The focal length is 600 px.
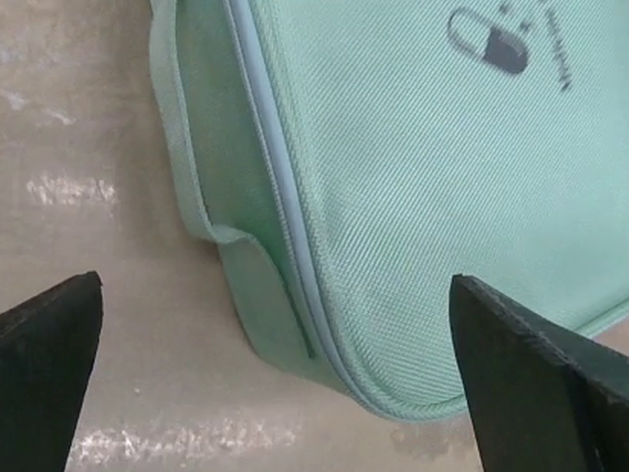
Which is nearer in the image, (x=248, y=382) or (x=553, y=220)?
(x=553, y=220)

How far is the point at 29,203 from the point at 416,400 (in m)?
0.160

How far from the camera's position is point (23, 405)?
10.7 cm

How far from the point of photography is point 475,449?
0.335 meters

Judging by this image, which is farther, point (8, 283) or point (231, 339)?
point (231, 339)

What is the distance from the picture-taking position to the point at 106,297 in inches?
9.49

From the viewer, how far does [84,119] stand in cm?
23.8

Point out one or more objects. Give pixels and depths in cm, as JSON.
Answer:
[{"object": "kit", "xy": [449, 95], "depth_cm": 21.0}]

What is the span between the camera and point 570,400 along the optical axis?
0.086m

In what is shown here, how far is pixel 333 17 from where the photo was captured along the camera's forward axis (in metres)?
0.187

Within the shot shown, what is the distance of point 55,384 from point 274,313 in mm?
111

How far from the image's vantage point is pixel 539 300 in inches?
8.89

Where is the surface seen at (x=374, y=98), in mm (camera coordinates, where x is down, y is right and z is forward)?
(-45, 20, 194)

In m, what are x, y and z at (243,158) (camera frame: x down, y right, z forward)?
(-0.026, -0.024, 0.198)

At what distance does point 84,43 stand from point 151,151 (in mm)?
52

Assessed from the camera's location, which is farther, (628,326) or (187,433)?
(628,326)

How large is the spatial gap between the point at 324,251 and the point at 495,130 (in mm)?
87

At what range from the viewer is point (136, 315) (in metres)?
0.247
